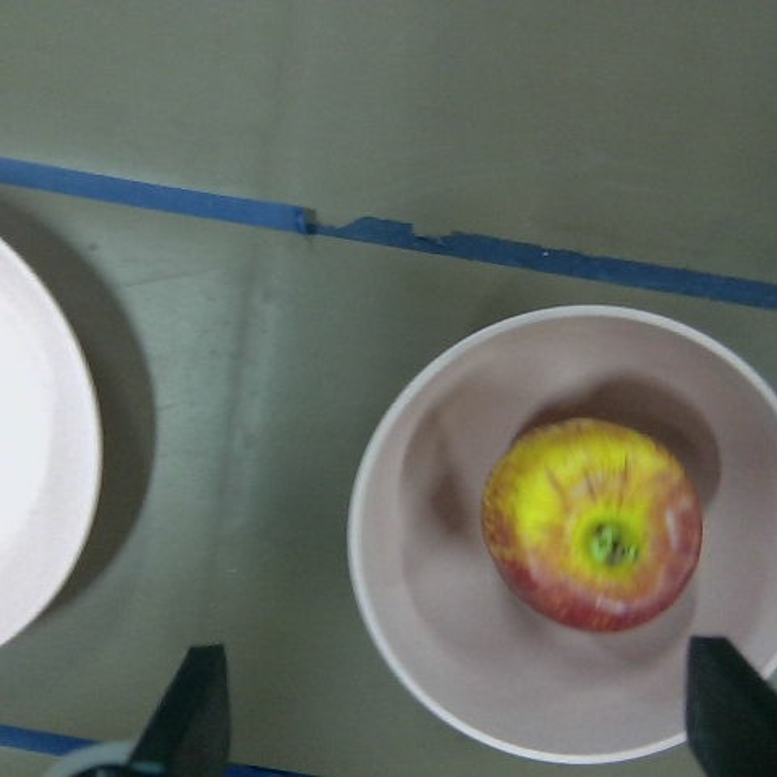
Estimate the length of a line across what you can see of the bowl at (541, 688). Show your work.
True size ≈ 15.0 cm
Edge pixels: (395, 674), (771, 389)
Size in the image = √((771 − 395)² + (674 − 389)²) = 472 px
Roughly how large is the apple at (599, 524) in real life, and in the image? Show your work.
True size ≈ 7.1 cm
Edge pixels: (483, 524), (701, 524)
Size in the image = 701 − 483 = 218 px
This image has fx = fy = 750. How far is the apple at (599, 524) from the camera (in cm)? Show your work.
Depth = focal length × true size ÷ size in the image = 750 × 7.1 ÷ 218 = 24.4 cm
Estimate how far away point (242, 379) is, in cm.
30.3
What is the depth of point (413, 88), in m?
0.288
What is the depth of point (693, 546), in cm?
24.3
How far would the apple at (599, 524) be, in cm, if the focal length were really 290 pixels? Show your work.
Depth = focal length × true size ÷ size in the image = 290 × 7.1 ÷ 218 = 9.4 cm
